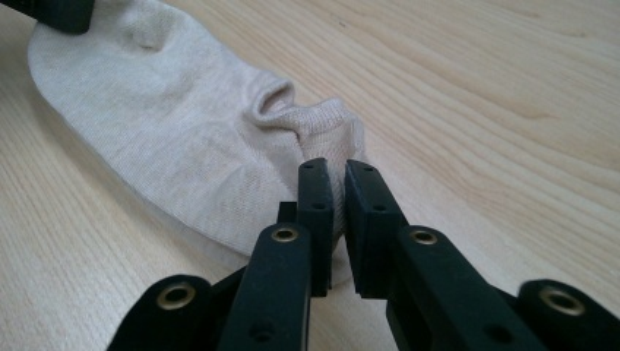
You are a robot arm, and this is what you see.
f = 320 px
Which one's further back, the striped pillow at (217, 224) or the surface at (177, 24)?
not in frame
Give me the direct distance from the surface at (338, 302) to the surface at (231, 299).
0.063 meters
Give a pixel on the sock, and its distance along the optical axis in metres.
(168, 125), 0.132 meters
